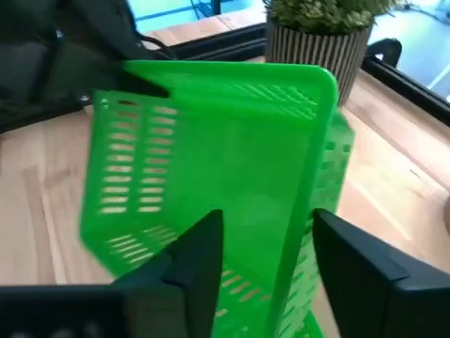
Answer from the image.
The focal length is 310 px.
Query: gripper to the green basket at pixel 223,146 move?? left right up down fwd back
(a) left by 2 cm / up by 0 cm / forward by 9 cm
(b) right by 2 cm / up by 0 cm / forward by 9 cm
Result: (a)
